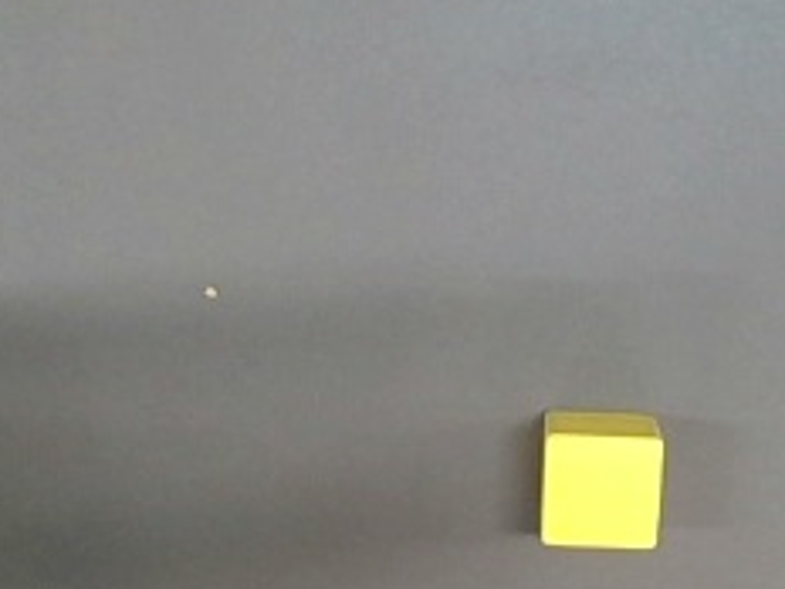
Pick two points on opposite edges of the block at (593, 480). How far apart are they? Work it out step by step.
Physical size ~ 5.2 cm
Opposite edges: (539, 480), (664, 480)
Apparent size = 664 - 539 = 125 px
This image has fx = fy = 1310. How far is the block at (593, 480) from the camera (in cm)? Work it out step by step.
Distance from the camera = focal length * physical size / apparent size = 1310 * 5.2 / 125 = 54.5 cm
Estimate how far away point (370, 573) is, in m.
0.607
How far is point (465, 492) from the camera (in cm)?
59.9
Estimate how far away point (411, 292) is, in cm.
58.2
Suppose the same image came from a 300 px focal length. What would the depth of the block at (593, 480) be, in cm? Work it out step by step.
Distance from the camera = focal length * physical size / apparent size = 300 * 5.2 / 125 = 12.5 cm
